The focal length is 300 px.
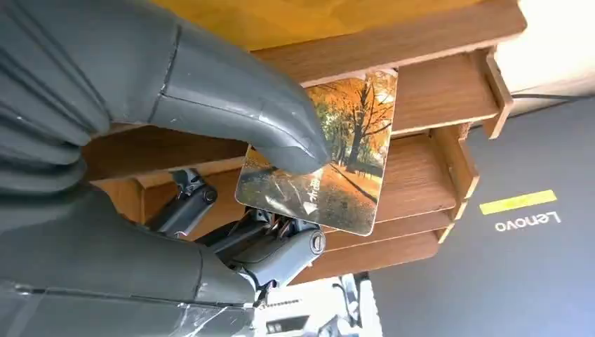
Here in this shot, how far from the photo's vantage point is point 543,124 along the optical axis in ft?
1.12

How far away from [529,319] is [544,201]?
0.12 meters

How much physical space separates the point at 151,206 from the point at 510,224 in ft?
1.12

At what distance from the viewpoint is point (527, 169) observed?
331 millimetres

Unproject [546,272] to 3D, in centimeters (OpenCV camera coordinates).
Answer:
(24.0, 9.9, 29.1)

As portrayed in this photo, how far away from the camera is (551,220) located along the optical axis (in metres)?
0.30

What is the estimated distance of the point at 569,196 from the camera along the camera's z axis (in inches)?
12.09

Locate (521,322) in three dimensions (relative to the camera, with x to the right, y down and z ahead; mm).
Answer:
(211, 143, 283)

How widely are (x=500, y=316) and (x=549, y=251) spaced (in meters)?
0.08

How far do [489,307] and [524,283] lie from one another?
41mm

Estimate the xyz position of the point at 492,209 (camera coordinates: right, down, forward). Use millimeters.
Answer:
(212, 42, 329)

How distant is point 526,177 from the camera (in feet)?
1.08

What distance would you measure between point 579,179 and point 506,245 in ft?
0.33

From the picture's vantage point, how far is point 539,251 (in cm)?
29.9

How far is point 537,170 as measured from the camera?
12.89 inches

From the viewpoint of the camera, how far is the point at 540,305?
283 millimetres

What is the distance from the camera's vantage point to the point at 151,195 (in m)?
0.19
